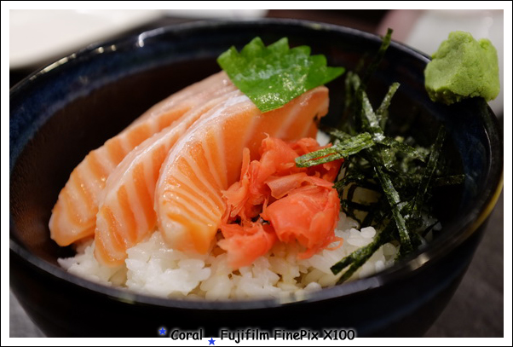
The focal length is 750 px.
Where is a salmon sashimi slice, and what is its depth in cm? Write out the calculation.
Pixel: (113, 152)
Edges: (50, 228), (222, 72)
Size in pixels = √((222 − 50)² + (228 − 72)²) = 232 px
True size ≈ 7.1 cm
Depth = focal length × true size / size in pixels = 750 × 7.1 / 232 = 23.0 cm
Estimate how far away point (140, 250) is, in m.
0.210
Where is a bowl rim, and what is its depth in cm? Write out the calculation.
Pixel: (326, 292)
Edges: (9, 176), (497, 199)
Size in pixels = √((497 − 9)² + (199 − 176)²) = 489 px
True size ≈ 11.7 cm
Depth = focal length × true size / size in pixels = 750 × 11.7 / 489 = 17.9 cm
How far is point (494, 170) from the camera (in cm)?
19.5
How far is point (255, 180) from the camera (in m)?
0.209
